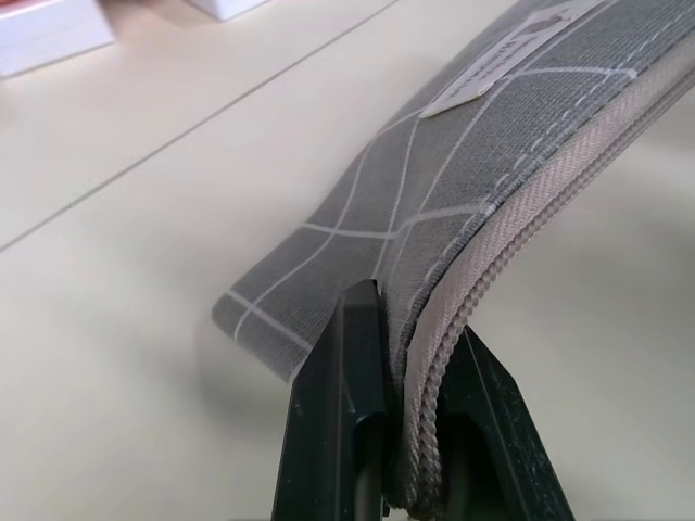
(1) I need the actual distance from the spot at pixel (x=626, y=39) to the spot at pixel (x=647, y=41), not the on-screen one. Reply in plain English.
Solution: Estimated: 4 mm.
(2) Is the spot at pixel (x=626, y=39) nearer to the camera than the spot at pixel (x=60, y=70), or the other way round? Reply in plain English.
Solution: That's the spot at pixel (x=626, y=39).
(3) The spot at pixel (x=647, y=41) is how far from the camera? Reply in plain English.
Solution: Around 76 mm.
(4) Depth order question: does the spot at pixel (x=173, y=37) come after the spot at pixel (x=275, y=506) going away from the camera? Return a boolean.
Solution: True
